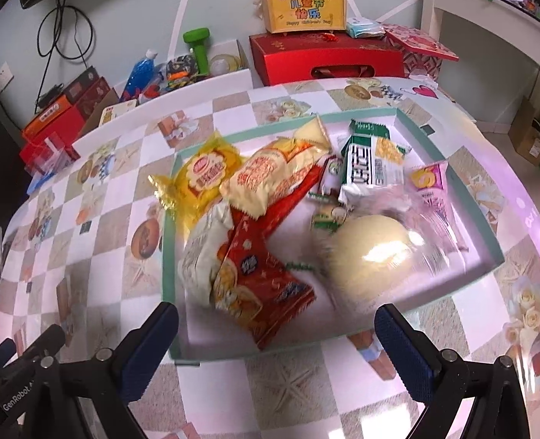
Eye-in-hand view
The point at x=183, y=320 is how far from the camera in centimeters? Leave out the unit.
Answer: 18.2
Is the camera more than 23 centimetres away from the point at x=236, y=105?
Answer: yes
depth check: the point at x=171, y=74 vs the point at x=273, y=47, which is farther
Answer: point at x=171, y=74
